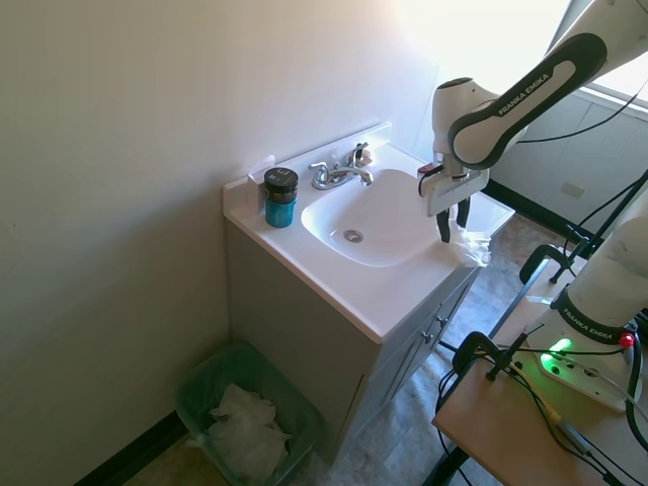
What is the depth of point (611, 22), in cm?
52.6
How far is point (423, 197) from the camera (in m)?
0.82
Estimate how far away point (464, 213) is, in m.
0.91
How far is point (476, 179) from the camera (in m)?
0.88
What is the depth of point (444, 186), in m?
0.83
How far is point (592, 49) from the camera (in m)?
0.53
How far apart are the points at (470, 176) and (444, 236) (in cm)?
14.1
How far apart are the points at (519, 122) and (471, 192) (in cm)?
28.1
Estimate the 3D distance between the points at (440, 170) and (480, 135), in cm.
17.4
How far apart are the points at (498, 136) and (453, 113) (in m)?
0.14
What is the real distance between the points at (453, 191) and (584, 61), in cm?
34.5
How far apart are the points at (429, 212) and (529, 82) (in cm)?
30.7
